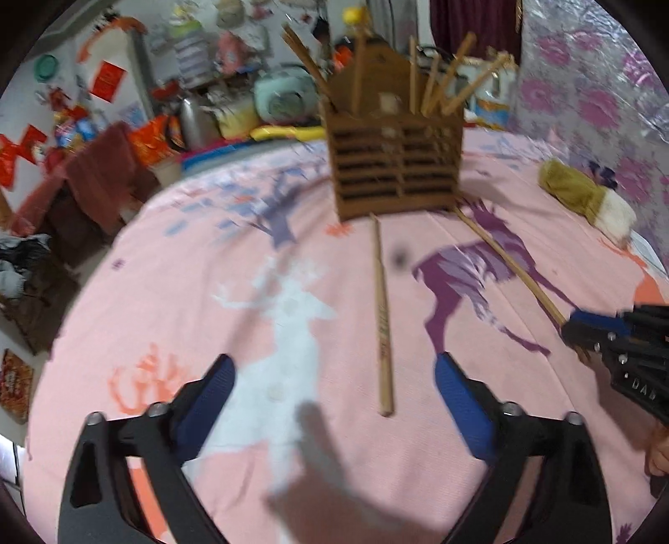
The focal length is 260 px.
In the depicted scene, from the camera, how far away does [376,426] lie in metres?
0.129

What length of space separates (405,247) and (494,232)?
4.34 inches

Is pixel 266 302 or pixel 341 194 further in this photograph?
pixel 341 194

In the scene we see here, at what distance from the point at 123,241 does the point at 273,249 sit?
332 mm

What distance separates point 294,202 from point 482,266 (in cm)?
23.4

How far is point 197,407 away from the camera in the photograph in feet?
0.236

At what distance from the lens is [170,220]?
35.3 centimetres

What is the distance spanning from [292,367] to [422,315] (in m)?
0.099

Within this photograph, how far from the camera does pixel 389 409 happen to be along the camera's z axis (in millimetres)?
136

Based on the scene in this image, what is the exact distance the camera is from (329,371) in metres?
0.158

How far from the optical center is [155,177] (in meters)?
1.625

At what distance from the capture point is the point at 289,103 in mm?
674

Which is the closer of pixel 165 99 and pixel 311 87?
pixel 311 87

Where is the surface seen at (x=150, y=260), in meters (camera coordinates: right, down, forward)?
(-0.245, -0.032, 0.276)

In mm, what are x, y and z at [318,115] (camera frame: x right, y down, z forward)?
(-61, -605, 774)

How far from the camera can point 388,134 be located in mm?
216

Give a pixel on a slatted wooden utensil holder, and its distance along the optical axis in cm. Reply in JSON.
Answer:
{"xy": [397, 163], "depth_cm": 23.7}

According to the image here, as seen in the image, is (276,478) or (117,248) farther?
(117,248)
